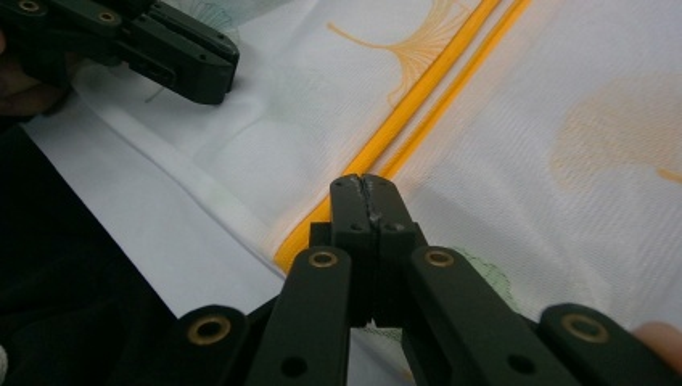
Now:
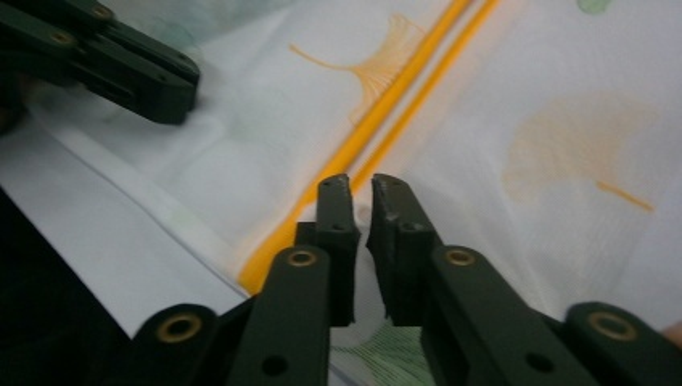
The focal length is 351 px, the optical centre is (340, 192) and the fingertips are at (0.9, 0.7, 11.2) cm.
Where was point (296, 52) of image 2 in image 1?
[335, 31]
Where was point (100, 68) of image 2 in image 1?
[143, 47]
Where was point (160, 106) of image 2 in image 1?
[199, 86]
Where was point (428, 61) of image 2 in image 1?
[472, 41]
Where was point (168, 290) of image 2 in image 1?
[206, 266]
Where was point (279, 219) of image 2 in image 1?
[315, 201]
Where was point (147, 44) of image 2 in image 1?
[187, 23]
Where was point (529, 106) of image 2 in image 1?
[583, 88]
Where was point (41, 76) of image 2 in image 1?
[87, 55]
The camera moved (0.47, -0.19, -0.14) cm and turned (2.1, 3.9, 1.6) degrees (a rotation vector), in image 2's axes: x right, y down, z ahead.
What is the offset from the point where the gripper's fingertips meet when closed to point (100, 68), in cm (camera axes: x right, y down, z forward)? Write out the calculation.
Match in image 1: (143, 47)
Lens distortion: small
Without the rotation = (143, 47) rotated by (-2.1, -3.9, -1.6) degrees = (109, 62)
Shift in x = 109 − 100 = 9 px, too small to triangulate
Estimated depth ≈ 13.4 cm
Right of the camera ≈ -9.3 cm
Down from the camera ≈ -4.8 cm
Offset = (right, down, depth) − fingertips = (-9.3, -4.8, 13.4) − (0.9, 0.7, 11.2) = (-10.2, -5.5, 2.2) cm
Between the fingers? no
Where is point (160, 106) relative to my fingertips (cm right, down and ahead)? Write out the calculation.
Match in image 1: (199, 86)
Lens distortion: small
Without the rotation = (199, 86) rotated by (-2.1, -3.9, -1.6) degrees = (169, 101)
Shift in x = 169 − 160 = 9 px, too small to triangulate
Estimated depth ≈ 14.4 cm
Right of the camera = (x − centre x) × depth ÷ focal length = (160 − 340) × 14.4 ÷ 351 = -7.4 cm
Down from the camera = (y − centre y) × depth ÷ focal length = (106 − 192) × 14.4 ÷ 351 = -3.5 cm
Offset = (right, down, depth) − fingertips = (-7.4, -3.5, 14.4) − (0.9, 0.7, 11.2) = (-8.3, -4.2, 3.2) cm
Between the fingers? no
